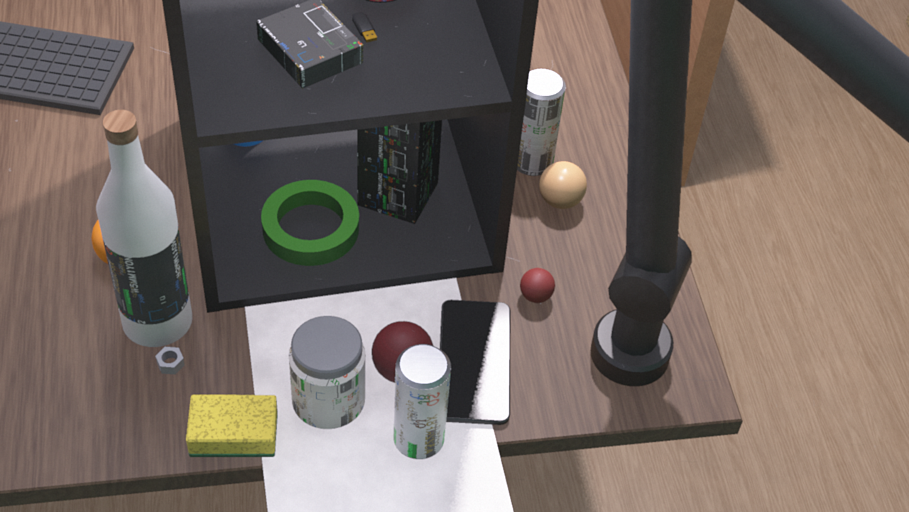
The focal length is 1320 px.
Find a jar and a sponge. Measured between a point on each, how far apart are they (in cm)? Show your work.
Jar: at (327, 372), depth ≈ 129.7 cm
Sponge: at (232, 426), depth ≈ 133.4 cm
Gap across the image ≈ 11.5 cm
Depth gap = 133.4 - 129.7 = 3.7 cm
Total distance = √(gap across the image² + depth gap²) = √(11.5² + 3.7²) = 12.1 cm
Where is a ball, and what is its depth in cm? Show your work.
Position in the image: (537, 285)
Opposite edges: (520, 285), (554, 285)
Size in the image = 554 - 520 = 34 px
Actual size ≈ 3.9 cm
Distance = focal length × actual size / size in the image = 1320 × 3.9 / 34 = 151.4 cm
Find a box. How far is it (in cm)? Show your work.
Position in the image: (309, 43)
Opposite edges: (273, 57), (345, 26)
Size in the image = √((345 - 273)² + (57 - 26)²) = 78 px
Actual size ≈ 7.9 cm
Distance = focal length × actual size / size in the image = 1320 × 7.9 / 78 = 133.7 cm
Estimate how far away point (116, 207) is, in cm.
127.9
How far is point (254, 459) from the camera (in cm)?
134.8
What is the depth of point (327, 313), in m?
1.47
